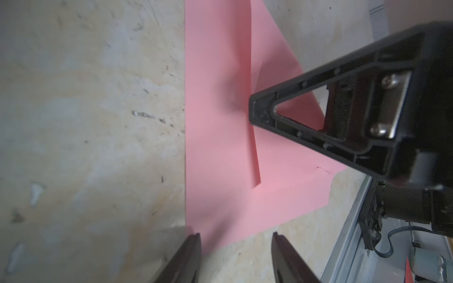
jaw alignment to the pink sheet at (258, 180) = 0.9 inches right and 0.3 inches up
the pink sheet observed depth = 5.1 inches
